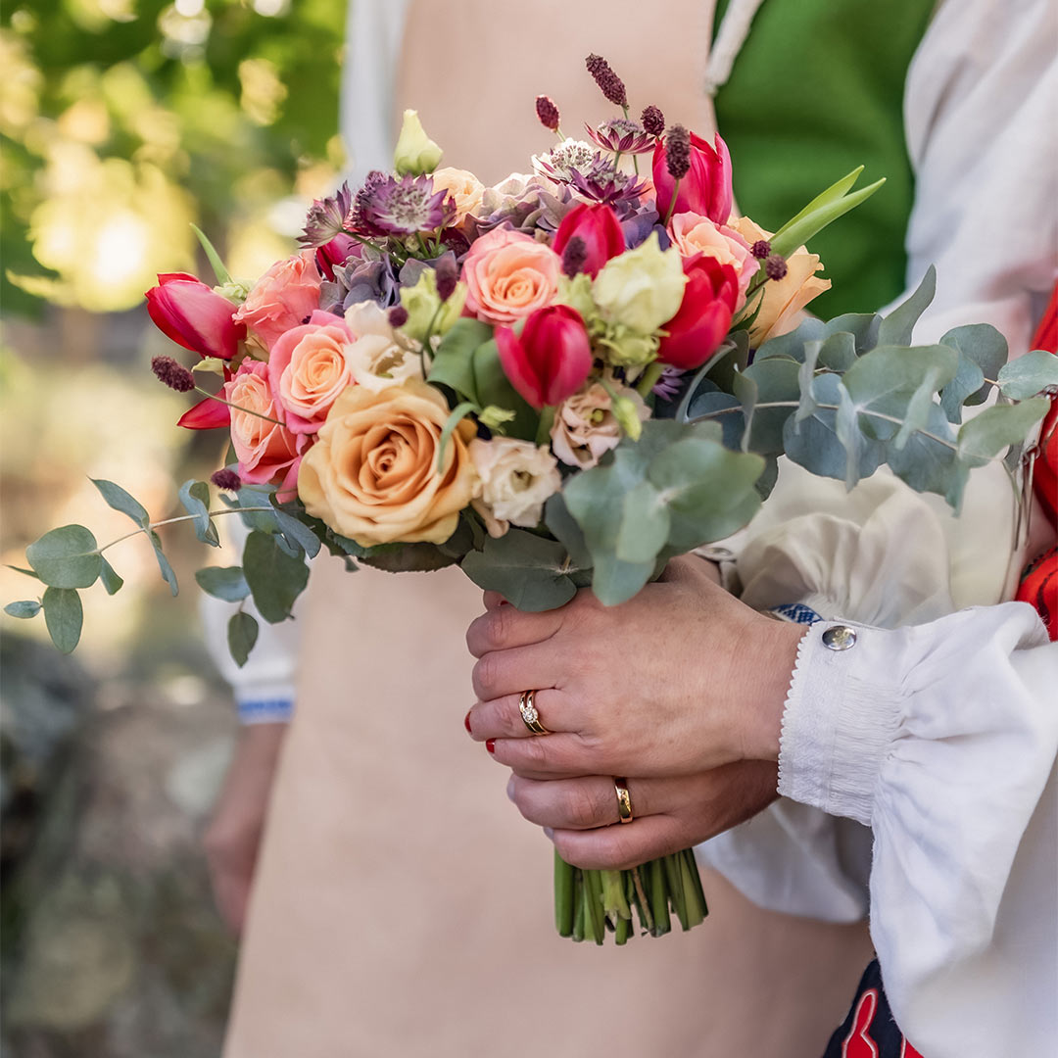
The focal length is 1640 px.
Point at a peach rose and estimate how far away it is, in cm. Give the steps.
Position in the image: (388, 467)
Opposite edges: (298, 485), (466, 453)
Size in pixels = √((466 - 298)² + (485 - 453)²) = 171 px
Actual size ≈ 6.3 cm
Distance from the camera = focal length · actual size / size in pixels = 1640 · 6.3 / 171 = 60.4 cm
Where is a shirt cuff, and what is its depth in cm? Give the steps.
Position in the image: (841, 718)
Opposite edges: (825, 811), (853, 623)
Size in pixels = √((853 - 825)² + (811 - 623)²) = 190 px
Actual size ≈ 7.8 cm
Distance from the camera = focal length · actual size / size in pixels = 1640 · 7.8 / 190 = 67.3 cm
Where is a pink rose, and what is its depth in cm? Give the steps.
Position in the image: (261, 433)
Opposite edges: (242, 361), (281, 492)
Size in pixels = √((281 - 242)² + (492 - 361)²) = 137 px
Actual size ≈ 5.3 cm
Distance from the camera = focal length · actual size / size in pixels = 1640 · 5.3 / 137 = 63.4 cm
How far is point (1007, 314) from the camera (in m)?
0.83
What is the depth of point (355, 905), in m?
0.96
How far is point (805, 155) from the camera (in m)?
0.88
